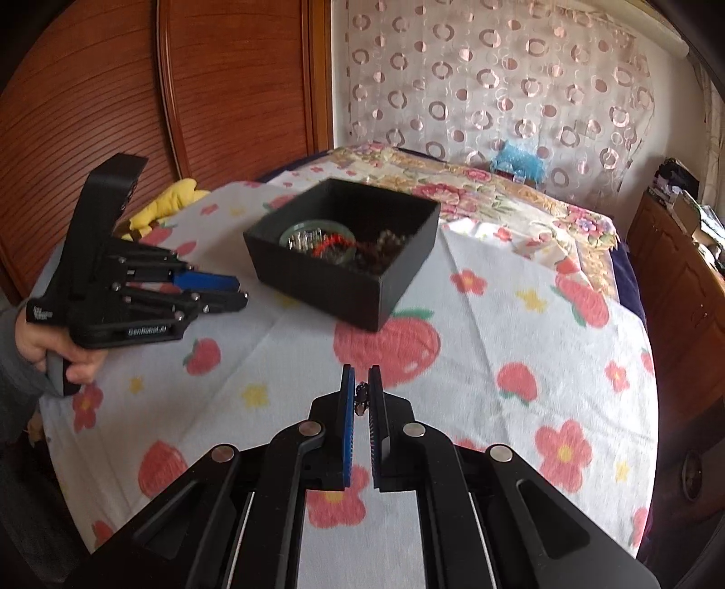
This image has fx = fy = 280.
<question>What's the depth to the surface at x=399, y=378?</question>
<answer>Around 18.4 centimetres</answer>
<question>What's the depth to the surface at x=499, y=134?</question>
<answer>Around 148.5 centimetres</answer>
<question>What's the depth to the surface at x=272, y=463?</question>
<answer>Around 6.3 centimetres</answer>
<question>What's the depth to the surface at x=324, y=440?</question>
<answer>Around 7.7 centimetres</answer>
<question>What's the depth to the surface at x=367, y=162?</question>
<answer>Around 117.2 centimetres</answer>
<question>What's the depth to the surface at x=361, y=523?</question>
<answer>Around 11.9 centimetres</answer>
